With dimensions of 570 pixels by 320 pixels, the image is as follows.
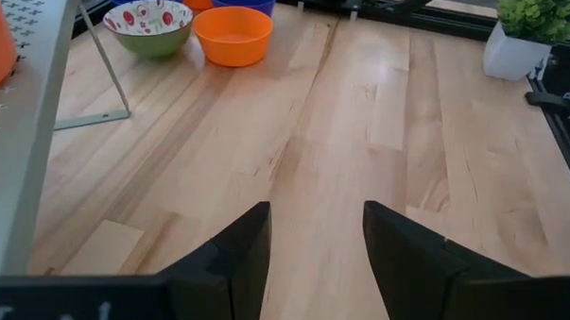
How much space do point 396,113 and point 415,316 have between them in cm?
38.5

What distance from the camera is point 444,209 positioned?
1.040 feet

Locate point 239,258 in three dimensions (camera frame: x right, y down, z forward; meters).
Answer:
(-0.010, 0.021, 0.066)

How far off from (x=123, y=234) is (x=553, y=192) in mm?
461

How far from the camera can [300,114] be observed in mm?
406

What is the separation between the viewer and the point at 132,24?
48.5 centimetres

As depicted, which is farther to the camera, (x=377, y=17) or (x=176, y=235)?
(x=377, y=17)

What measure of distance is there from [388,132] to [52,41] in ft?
1.13

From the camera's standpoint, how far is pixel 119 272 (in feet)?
0.84

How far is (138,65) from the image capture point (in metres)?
0.46

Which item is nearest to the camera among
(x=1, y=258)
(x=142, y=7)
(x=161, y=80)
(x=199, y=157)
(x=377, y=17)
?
(x=1, y=258)

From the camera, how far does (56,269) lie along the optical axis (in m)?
0.25

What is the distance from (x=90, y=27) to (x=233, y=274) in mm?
338

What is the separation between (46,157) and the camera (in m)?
0.15

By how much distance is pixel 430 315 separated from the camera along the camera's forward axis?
63mm

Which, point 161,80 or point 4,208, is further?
point 161,80

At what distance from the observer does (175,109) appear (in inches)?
15.66

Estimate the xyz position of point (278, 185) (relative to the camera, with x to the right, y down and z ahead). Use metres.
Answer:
(-0.007, 0.027, 0.326)

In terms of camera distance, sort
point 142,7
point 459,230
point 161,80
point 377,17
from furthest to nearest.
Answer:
point 377,17, point 142,7, point 161,80, point 459,230

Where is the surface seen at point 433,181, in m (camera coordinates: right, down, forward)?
(0.168, 0.025, 0.341)

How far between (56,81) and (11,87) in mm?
20

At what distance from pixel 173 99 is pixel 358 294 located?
32.6 centimetres

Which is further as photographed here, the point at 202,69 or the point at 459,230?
the point at 202,69
